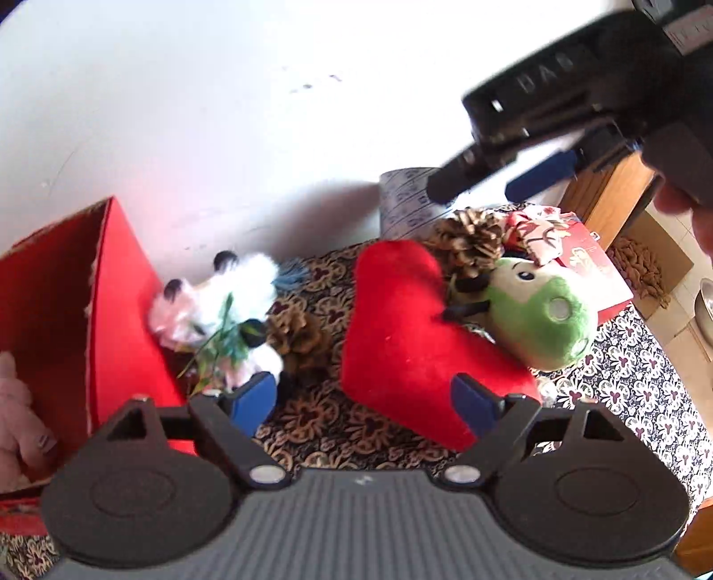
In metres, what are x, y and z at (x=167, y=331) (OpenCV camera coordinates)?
(-0.130, 0.022, 0.188)

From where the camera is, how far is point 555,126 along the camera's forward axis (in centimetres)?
9.0

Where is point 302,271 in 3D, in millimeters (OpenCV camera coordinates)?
(-60, -26, 314)

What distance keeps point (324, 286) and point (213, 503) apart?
269 mm

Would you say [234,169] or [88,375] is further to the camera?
[234,169]

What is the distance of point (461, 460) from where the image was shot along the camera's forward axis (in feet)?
0.211

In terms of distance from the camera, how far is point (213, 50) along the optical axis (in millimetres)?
154

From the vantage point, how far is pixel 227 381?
0.613 ft

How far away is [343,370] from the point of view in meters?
0.205

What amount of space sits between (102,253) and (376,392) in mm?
184

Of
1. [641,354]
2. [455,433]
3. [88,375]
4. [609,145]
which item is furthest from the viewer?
[641,354]

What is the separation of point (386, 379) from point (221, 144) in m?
0.204

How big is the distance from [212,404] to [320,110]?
22.9cm

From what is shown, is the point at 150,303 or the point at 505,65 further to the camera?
the point at 505,65

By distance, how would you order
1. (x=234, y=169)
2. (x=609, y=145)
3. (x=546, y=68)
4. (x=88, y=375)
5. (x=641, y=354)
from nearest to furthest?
(x=546, y=68)
(x=88, y=375)
(x=609, y=145)
(x=234, y=169)
(x=641, y=354)

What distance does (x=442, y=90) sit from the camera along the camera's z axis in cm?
25.6

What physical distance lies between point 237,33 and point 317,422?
0.284 meters

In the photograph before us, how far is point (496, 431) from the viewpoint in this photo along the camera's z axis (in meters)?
0.075

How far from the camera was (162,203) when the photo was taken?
0.220 meters

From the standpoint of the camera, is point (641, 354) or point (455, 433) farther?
point (641, 354)

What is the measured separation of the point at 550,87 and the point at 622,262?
5.979 feet

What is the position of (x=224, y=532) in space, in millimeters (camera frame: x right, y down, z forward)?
(-23, 39, 41)

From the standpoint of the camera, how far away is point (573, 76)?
65 millimetres
